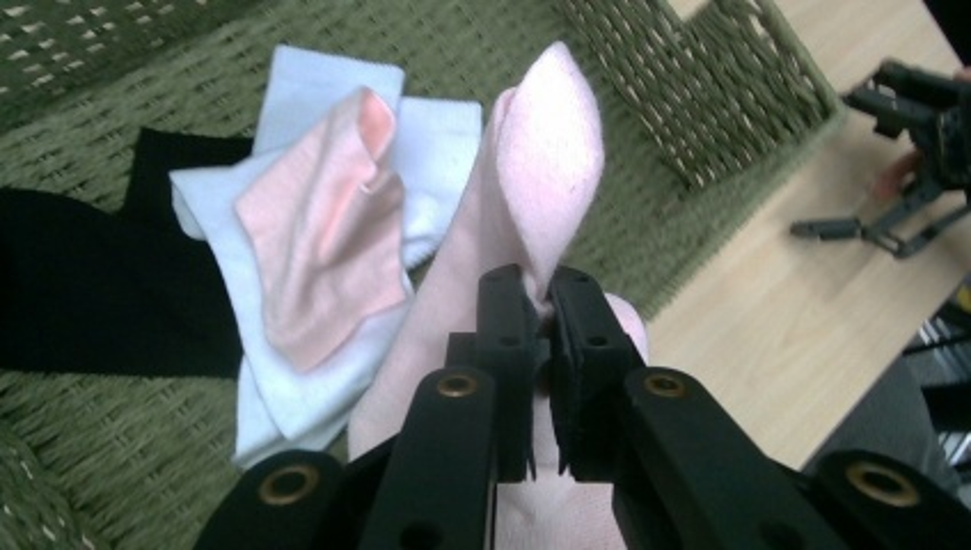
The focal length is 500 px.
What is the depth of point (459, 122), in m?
0.290
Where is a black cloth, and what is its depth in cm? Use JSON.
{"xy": [115, 308], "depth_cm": 22.6}
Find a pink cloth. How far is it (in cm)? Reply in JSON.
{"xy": [319, 209], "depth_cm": 20.4}
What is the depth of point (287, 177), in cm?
23.3
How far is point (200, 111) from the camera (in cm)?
26.0
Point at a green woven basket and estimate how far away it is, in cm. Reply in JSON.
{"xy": [127, 438], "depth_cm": 23.2}
